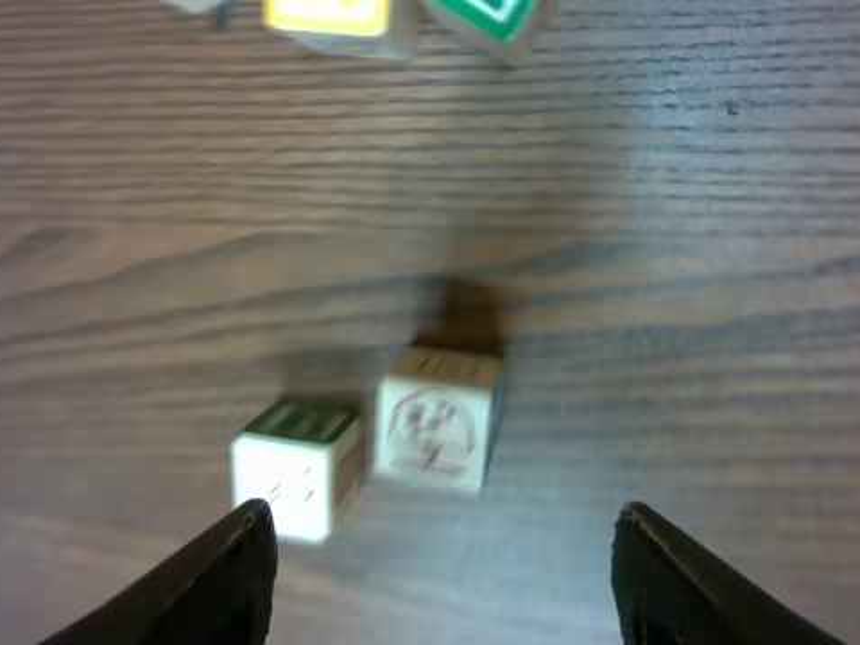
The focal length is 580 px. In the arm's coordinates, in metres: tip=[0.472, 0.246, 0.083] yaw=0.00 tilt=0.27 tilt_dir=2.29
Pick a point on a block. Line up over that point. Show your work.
Block: pixel (296, 448)
Spot straight below the gripper: (481, 407)
Error right in the image ≈ -0.053 m
Error up in the image ≈ -0.018 m
Image right, in the arm's axes = (cos(yaw), sin(yaw)) = (cos(0.00), sin(0.00)) = (1.000, 0.000)
Image up, in the arm's axes = (-sin(yaw), cos(yaw)) = (0.000, 1.000)
Move = error right × image right + error up × image up = -0.053 × (1.000, 0.000) + (-0.018) × (0.000, 1.000) = (-0.053, -0.018) m
Target = tip + move = (0.472, 0.246) + (-0.053, -0.018) = (0.419, 0.228) m
Distance to move = √((-0.053)² + (-0.018)²) = 0.056 m
Already lined up (within 0.02 m)? 0.056 ≥ 0.02, so no
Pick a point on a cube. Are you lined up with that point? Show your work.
Cube: pixel (348, 27)
Spot straight below the gripper: (481, 407)
Error right in the image ≈ -0.034 m
Error up in the image ≈ 0.092 m
Image right, in the arm's axes = (cos(yaw), sin(yaw)) = (cos(0.00), sin(0.00)) = (1.000, 0.000)
Image up, in the arm's axes = (-sin(yaw), cos(yaw)) = (0.000, 1.000)
Move = error right × image right + error up × image up = -0.034 × (1.000, 0.000) + 0.092 × (0.000, 1.000) = (-0.034, 0.092) m
Target = tip + move = (0.472, 0.246) + (-0.034, 0.092) = (0.438, 0.338) m
Distance to move = √((-0.034)² + 0.092²) = 0.098 m
Lined up (within 0.02 m)? 0.098 ≥ 0.02, so no
